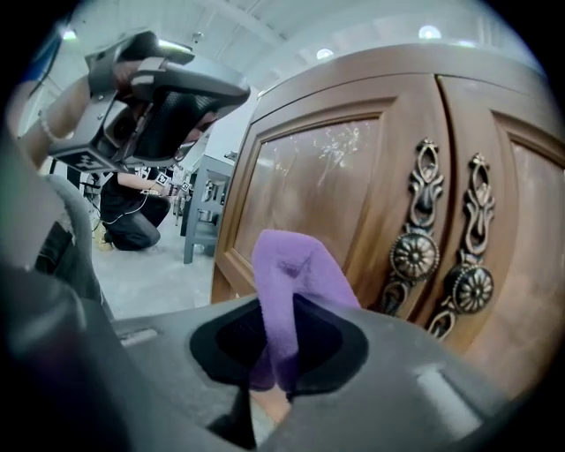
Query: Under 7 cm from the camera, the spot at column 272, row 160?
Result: No
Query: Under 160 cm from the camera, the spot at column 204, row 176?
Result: Yes
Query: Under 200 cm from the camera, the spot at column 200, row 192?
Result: Yes
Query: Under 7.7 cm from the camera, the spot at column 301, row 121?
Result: No
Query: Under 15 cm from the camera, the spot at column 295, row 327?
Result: Yes
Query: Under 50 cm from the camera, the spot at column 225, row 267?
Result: Yes
